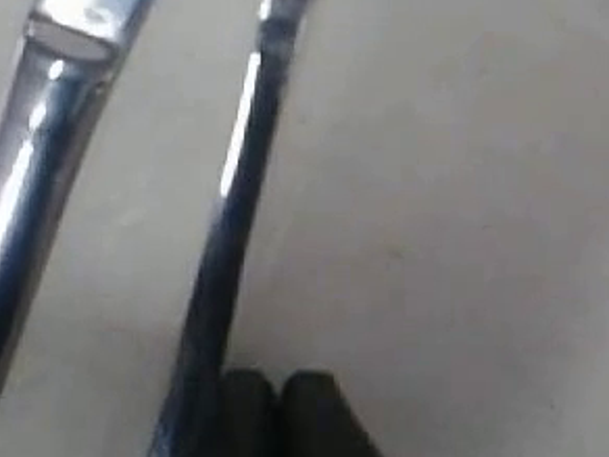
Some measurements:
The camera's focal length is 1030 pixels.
> Depth estimate for the fork at (247, 149), please.
12.2 centimetres
> Depth reading at point (599, 253)?
12.6 centimetres
> What's the distance between point (599, 253) and point (140, 405)?
5.8 centimetres
> Point (140, 405) — depth?
12.6 centimetres
> Is point (247, 32) nearer than 30 centimetres to the camera or not?
yes
> Give me the range from the camera to point (528, 147).
12.3 centimetres
> Estimate depth: point (32, 364).
12.5 centimetres
